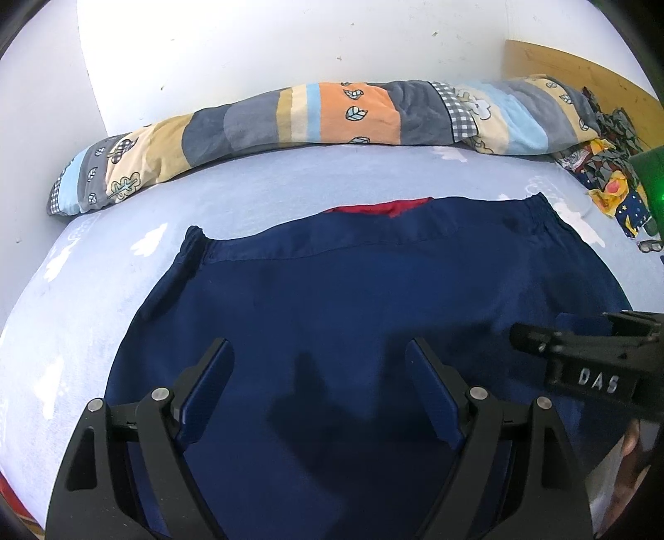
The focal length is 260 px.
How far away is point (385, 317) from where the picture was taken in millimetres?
187

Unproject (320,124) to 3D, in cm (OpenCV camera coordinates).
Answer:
(0.3, -30.0, 46.3)

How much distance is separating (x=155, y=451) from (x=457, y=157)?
591 mm

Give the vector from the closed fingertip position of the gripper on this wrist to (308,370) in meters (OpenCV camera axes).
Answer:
(-0.007, 0.038, 0.048)

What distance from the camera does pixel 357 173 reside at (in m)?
0.408

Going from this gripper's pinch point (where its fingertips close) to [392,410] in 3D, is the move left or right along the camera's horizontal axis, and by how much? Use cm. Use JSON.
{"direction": "right", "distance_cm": 4.8}

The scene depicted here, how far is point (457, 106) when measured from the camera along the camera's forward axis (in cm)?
40.3

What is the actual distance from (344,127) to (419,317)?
439 millimetres

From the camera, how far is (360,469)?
0.122 meters

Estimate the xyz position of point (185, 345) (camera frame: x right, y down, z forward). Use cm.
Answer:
(-11.5, 6.3, 19.2)

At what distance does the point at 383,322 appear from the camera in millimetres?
185

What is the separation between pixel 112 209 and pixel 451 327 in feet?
2.464

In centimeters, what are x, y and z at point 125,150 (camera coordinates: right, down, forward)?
(-50.6, -31.6, 46.8)

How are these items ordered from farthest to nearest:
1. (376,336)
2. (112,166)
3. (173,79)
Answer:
1. (173,79)
2. (112,166)
3. (376,336)

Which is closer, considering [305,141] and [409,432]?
[409,432]

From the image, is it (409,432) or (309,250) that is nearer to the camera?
(409,432)

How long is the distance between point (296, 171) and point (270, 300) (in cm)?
30.1

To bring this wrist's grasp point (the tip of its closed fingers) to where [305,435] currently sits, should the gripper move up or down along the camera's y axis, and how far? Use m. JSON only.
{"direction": "down", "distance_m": 0.074}

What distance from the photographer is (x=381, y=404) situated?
0.149 m

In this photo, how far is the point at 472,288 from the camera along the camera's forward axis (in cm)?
18.3

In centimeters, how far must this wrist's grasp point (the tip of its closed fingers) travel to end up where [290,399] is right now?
6.9

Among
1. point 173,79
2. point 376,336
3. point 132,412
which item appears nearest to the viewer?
point 132,412

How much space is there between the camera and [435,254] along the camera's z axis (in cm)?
21.2

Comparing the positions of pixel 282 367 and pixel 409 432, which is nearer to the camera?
pixel 409 432

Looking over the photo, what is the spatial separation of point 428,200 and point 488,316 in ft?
0.518

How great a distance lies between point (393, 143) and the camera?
48.4 cm

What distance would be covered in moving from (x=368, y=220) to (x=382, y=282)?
0.087 metres
